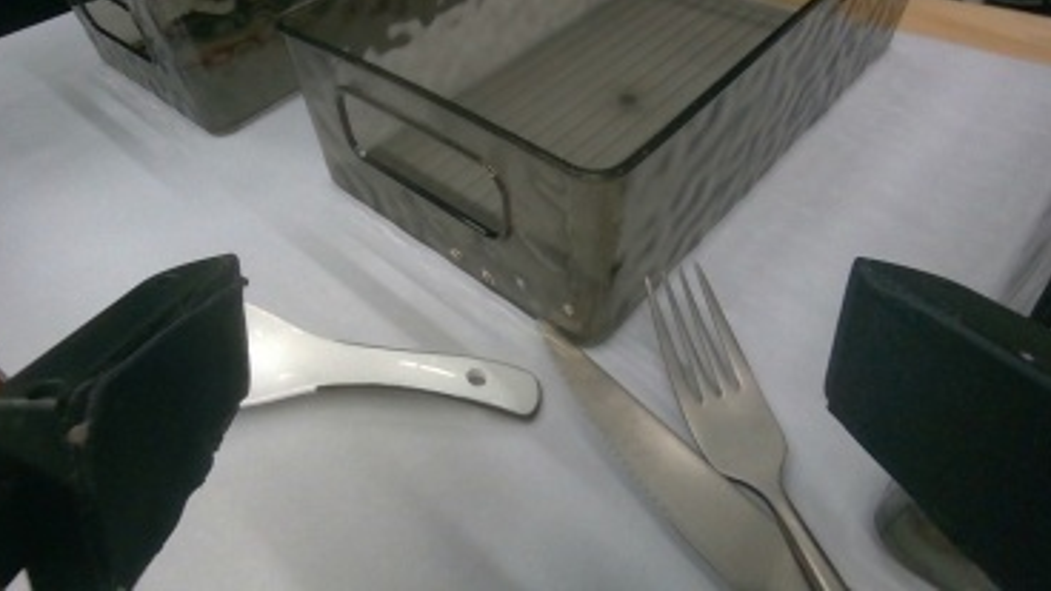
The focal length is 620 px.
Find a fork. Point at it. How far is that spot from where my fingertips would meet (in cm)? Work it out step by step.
Where the fingertips would meet: at (522, 295), depth ≈ 11.2 cm
Fork: at (729, 412), depth ≈ 18.0 cm
Ahead = object depth - fingertip depth = 18.0 - 11.2 = 6.8 cm
Right of the fingertips ≈ 6.6 cm
Down from the fingertips ≈ 3.9 cm
Distance = √(ahead² + right² + down²) = √(6.8² + 6.6² + 3.9²) = 10.2 cm
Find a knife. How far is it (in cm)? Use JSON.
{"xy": [723, 526], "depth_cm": 16.1}
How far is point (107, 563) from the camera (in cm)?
5.8
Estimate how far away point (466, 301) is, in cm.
22.7
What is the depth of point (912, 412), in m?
0.074
